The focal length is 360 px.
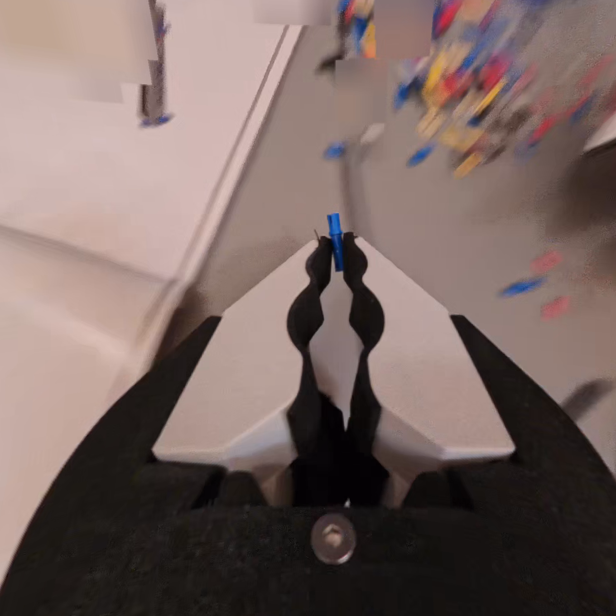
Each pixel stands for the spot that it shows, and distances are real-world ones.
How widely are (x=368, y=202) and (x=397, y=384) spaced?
14.9 cm

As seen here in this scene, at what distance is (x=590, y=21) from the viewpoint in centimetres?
27.4

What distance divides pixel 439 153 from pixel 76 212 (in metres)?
0.201

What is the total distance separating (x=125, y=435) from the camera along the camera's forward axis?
7.2 centimetres

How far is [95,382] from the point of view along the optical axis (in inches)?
5.55

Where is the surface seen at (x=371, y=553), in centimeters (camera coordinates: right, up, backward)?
(0.9, -3.2, -5.0)

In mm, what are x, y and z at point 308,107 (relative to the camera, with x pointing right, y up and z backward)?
(2, 118, -207)

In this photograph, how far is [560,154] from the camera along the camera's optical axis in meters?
0.240

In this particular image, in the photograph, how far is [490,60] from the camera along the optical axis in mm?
242

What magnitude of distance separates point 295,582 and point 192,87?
0.709ft

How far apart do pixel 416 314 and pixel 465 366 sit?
20mm

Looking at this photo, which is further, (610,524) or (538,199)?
(538,199)

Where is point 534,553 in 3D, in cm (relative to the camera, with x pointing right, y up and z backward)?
(3.0, -3.2, -4.8)

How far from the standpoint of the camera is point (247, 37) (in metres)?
0.203

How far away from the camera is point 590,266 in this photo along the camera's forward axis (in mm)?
228

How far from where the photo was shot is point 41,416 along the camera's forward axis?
141 mm

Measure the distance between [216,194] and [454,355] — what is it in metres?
0.144

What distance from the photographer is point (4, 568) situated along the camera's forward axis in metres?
0.138

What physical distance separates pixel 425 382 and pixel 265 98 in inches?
7.31
